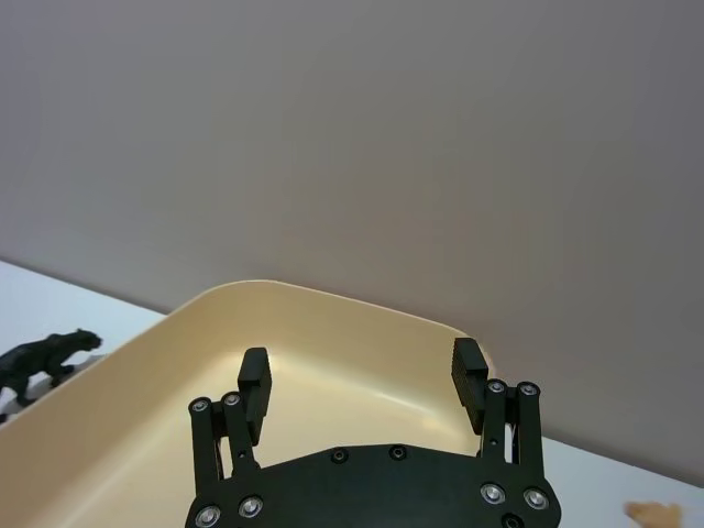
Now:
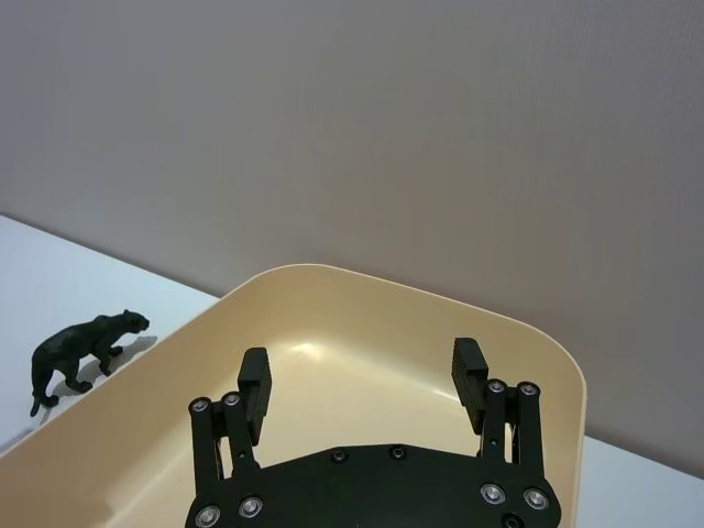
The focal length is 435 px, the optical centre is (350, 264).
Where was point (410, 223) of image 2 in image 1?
[347, 241]
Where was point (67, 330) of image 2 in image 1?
[19, 348]
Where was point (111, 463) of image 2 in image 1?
[62, 471]
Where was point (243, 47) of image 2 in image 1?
[194, 83]
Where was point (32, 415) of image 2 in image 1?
out of view
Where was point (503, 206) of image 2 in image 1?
[424, 224]
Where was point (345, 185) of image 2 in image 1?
[289, 207]
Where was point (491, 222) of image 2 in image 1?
[415, 238]
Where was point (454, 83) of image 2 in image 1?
[378, 119]
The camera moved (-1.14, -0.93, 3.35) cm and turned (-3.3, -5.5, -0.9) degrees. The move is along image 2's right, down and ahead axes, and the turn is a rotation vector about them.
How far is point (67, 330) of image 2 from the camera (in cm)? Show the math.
In image 1: (19, 348)
Lens distortion: small
With the camera's turn undone = (19, 348) rotated by (3.3, 5.5, 0.9) degrees = (82, 313)
Disparity in y = 313 - 330 = -17 px
Pixels from centre = 313 - 264 = 49 px
Depth = (focal length * move down - pixels from centre * move ahead) / disparity = (435 * (-0.93) - 49 * 3.35) / (-17) = (-404.55 - 164.15) / (-17) = -568.7 / (-17) = 33.5 cm
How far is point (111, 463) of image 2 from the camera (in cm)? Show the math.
In image 1: (62, 471)
Lens distortion: small
With the camera's turn undone = (62, 471) rotated by (3.3, 5.5, 0.9) degrees = (122, 427)
Disparity in y = 427 - 463 = -36 px
Pixels from centre = 427 - 264 = 163 px
Depth = (focal length * move down - pixels from centre * move ahead) / disparity = (435 * (-0.93) - 163 * 3.35) / (-36) = (-404.55 - 546.05) / (-36) = -950.6 / (-36) = 26.4 cm
